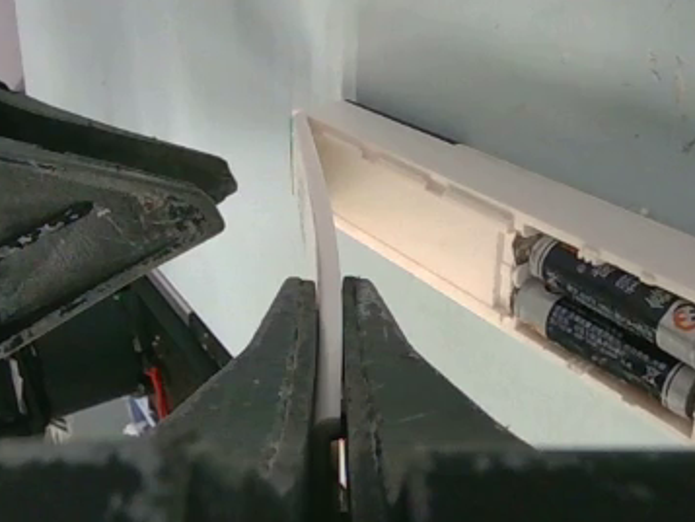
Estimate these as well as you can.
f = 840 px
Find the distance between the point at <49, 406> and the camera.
429 millimetres
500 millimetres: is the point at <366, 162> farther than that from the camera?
no
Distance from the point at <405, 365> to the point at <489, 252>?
85 millimetres
